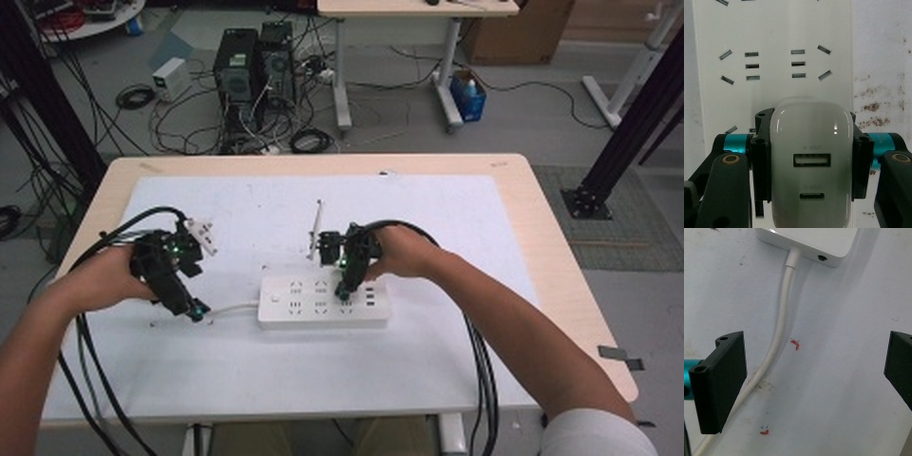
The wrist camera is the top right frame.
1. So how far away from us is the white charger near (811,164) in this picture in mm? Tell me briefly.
Estimated at 79 mm.
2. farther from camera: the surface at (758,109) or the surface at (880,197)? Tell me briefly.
Looks like the surface at (758,109).
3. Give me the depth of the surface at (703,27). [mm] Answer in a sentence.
The camera is 108 mm from the surface at (703,27).
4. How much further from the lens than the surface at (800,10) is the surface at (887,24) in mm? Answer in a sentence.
Depth difference is 32 mm.
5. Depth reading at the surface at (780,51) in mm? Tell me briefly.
Looks like 112 mm.
